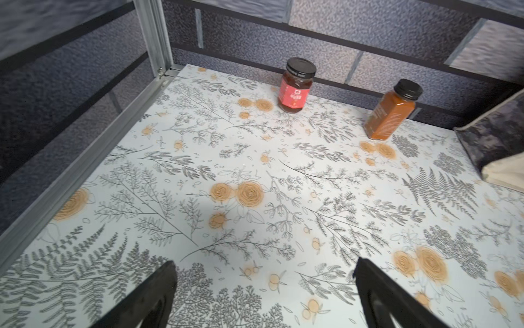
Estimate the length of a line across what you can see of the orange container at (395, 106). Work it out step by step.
Physical span ≈ 5.3 cm
Opposite edges: (381, 99), (403, 119)
Apparent span = √((403 − 381)² + (119 − 99)²) = 30 px
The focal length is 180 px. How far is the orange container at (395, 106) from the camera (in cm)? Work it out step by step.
Distance = focal length × physical span ÷ apparent span = 180 × 5.3 ÷ 30 = 31.8 cm
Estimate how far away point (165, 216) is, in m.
0.23
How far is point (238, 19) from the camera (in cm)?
38.2
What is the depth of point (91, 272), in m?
0.18
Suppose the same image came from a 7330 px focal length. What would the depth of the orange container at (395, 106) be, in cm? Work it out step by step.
Distance = focal length × physical span ÷ apparent span = 7330 × 5.3 ÷ 30 = 1295.0 cm
